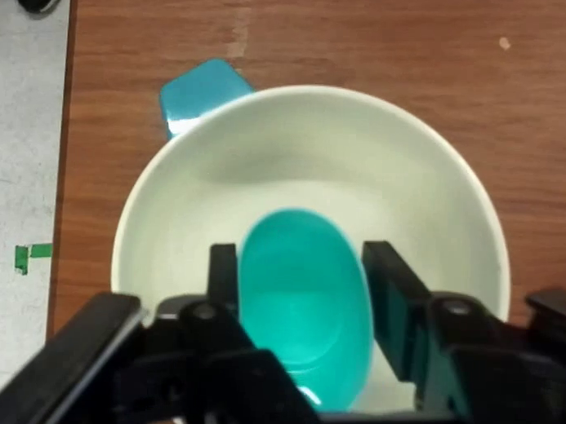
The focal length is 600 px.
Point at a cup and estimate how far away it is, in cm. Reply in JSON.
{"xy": [317, 147], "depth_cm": 21.7}
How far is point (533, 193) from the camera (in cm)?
24.6
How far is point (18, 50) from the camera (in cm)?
105.5
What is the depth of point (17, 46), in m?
1.06
